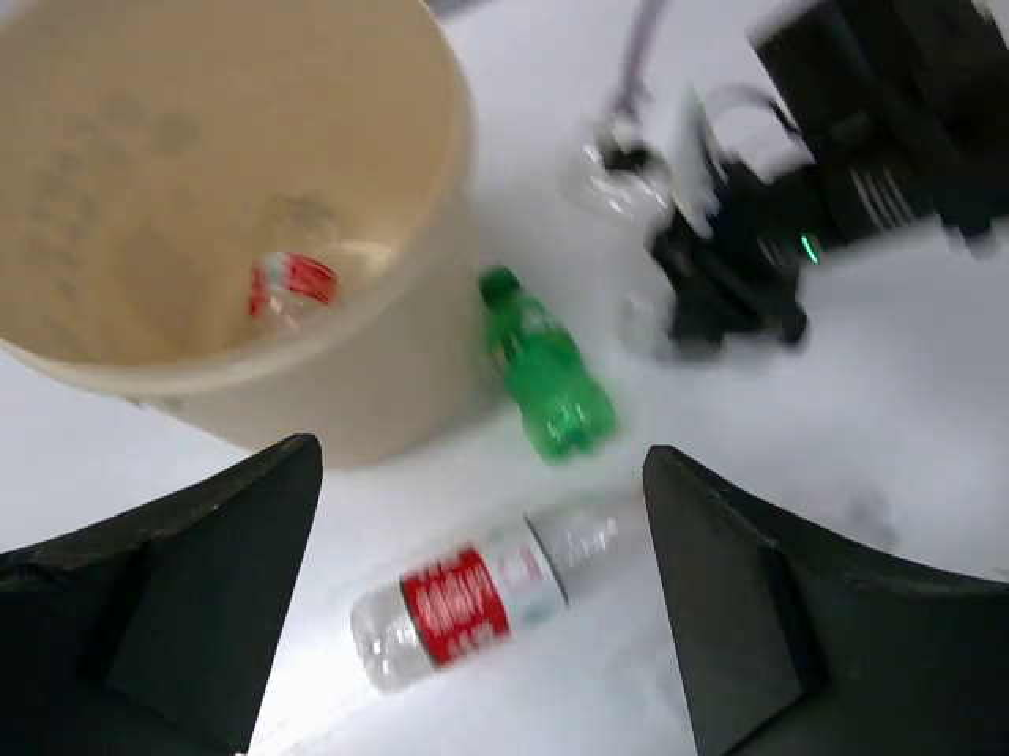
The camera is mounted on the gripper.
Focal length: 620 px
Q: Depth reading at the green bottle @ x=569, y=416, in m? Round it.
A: Seen from the camera, the green bottle @ x=569, y=416 lies at a depth of 0.41 m.
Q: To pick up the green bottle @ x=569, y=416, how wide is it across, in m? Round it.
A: The green bottle @ x=569, y=416 measures 0.06 m across.
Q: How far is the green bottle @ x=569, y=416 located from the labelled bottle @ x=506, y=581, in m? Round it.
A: The direct distance between the green bottle @ x=569, y=416 and the labelled bottle @ x=506, y=581 works out to 0.11 m.
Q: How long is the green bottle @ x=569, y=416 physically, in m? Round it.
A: Along its longest axis, the green bottle @ x=569, y=416 measures 0.16 m.
